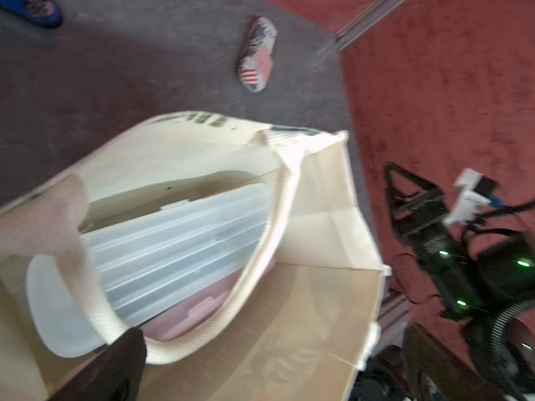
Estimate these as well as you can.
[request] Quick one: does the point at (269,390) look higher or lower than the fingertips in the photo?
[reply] Lower
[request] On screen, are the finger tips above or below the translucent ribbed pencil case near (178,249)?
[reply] Below
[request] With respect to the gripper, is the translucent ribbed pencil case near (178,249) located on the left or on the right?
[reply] Left
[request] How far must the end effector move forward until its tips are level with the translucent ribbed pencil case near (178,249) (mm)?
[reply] ~124 millimetres
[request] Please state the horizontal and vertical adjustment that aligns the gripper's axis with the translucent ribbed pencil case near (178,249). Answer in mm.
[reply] Left by 84 millimetres, then down by 61 millimetres
